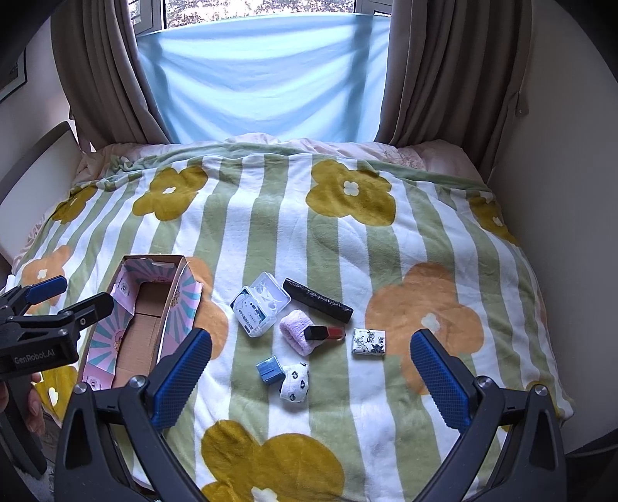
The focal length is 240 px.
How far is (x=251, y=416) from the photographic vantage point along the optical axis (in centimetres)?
29.9

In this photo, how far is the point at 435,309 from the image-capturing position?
0.422 metres

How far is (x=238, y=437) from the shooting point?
267 millimetres

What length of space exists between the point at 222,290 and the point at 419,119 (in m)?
0.858

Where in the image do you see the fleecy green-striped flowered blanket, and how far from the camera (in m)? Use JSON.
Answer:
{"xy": [347, 239], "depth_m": 0.495}

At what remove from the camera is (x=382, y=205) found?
1.812 feet

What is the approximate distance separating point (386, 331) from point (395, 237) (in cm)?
20.5

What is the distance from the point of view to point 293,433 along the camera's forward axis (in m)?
0.279

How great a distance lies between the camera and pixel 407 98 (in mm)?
609

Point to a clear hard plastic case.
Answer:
(259, 304)

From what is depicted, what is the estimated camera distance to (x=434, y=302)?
430 mm

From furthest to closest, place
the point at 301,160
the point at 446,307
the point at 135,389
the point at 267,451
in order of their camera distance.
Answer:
1. the point at 301,160
2. the point at 446,307
3. the point at 267,451
4. the point at 135,389

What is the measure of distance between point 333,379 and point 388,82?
2.839 ft

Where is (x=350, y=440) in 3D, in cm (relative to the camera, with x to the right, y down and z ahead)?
(6.0, 25.8, 26.6)

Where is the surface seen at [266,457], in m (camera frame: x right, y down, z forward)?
(-0.060, 0.274, 0.242)

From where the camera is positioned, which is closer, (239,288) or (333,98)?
(239,288)

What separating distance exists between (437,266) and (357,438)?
14.61 inches

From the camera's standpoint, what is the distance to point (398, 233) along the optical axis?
0.498m

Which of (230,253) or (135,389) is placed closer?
(135,389)
